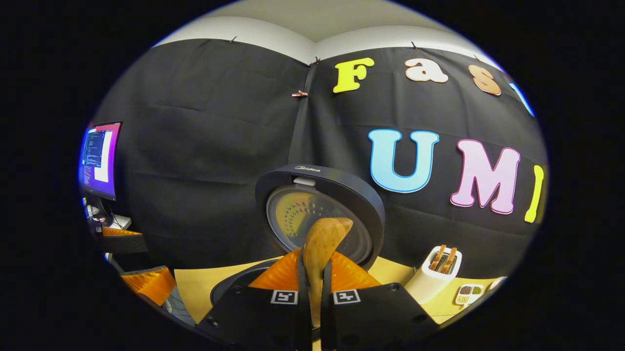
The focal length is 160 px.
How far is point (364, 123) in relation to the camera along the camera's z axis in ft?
2.291

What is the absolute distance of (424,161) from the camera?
0.528m

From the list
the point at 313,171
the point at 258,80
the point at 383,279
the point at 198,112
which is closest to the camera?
the point at 313,171

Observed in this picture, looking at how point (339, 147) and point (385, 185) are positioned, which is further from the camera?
point (339, 147)

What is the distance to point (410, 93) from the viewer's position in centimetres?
53.6

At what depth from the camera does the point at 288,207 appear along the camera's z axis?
230 millimetres

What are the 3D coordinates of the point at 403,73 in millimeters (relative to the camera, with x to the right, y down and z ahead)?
(478, -635, 534)

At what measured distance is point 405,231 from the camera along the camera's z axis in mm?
568

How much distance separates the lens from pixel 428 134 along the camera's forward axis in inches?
19.93

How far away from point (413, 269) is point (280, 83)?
4.445ft

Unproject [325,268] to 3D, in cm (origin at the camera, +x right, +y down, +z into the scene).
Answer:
(0.9, 7.5, 9.7)

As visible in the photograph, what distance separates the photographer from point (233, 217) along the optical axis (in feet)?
2.566

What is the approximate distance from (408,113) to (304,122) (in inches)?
22.92

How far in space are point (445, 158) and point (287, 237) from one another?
2.143 ft

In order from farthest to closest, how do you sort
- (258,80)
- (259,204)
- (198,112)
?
1. (258,80)
2. (198,112)
3. (259,204)

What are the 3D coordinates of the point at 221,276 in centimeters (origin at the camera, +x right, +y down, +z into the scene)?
(-31.6, 37.8, 36.2)

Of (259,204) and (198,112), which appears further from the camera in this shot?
(198,112)

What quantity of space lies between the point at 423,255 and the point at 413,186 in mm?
372

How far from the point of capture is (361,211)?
15.4cm

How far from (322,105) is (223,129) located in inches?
22.36

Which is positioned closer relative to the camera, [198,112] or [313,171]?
[313,171]

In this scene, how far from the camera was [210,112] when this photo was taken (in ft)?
1.961

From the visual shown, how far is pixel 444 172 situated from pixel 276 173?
637 millimetres
